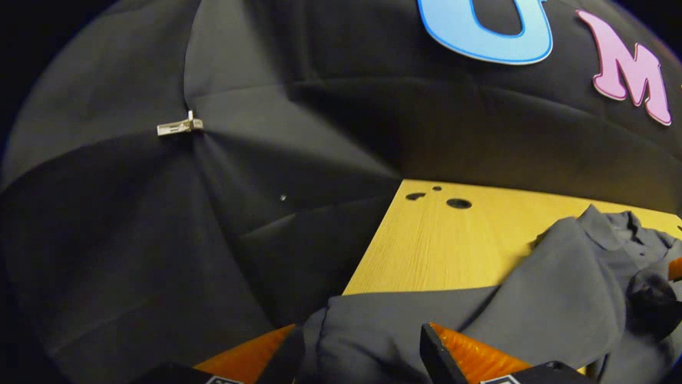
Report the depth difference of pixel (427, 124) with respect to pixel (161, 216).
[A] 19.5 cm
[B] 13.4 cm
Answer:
B
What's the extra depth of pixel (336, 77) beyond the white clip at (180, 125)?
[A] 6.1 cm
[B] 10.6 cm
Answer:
B
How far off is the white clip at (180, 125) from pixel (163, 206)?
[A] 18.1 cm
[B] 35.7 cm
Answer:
A
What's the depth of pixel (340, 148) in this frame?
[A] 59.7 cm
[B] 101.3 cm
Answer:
A
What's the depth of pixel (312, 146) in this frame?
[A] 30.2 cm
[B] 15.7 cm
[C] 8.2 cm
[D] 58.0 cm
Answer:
D
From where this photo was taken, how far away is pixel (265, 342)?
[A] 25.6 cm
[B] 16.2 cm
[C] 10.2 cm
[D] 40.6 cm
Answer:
C
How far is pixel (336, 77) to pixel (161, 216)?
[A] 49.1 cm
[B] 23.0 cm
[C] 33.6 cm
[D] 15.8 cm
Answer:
A
